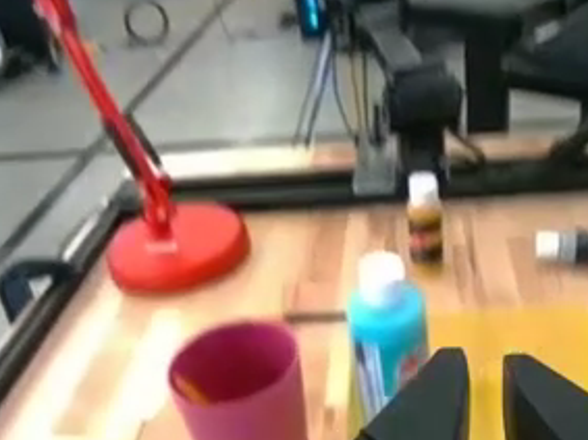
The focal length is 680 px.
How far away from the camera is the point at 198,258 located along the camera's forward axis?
592 millimetres

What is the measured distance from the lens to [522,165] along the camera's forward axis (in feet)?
2.112

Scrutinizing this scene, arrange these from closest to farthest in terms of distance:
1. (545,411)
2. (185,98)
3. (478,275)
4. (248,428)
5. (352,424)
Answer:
(545,411), (248,428), (352,424), (478,275), (185,98)

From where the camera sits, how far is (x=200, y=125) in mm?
2620

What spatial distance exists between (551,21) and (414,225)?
1.874ft

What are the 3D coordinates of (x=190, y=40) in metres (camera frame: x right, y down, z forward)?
(-0.458, -0.824, 3.302)

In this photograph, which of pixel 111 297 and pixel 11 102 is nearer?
pixel 111 297

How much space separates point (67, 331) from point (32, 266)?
3.81 inches

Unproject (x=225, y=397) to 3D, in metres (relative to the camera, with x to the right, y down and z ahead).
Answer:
(-0.037, 0.099, 0.382)

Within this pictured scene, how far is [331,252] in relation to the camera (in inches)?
23.11

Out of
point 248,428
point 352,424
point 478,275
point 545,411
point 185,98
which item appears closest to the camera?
point 545,411

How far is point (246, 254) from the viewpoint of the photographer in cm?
61.1

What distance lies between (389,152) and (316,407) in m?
0.325

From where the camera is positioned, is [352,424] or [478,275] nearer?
[352,424]

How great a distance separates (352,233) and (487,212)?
0.125 metres

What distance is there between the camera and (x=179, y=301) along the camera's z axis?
1.865ft

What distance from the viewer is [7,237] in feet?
7.233

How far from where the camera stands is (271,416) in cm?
36.2

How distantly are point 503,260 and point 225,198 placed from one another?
287mm

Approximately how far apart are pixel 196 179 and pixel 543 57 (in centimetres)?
49.2

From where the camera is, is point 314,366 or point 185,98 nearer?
point 314,366

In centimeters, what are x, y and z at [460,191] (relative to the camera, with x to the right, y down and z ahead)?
(15.8, -2.7, 62.8)

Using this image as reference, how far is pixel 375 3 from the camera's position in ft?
2.059
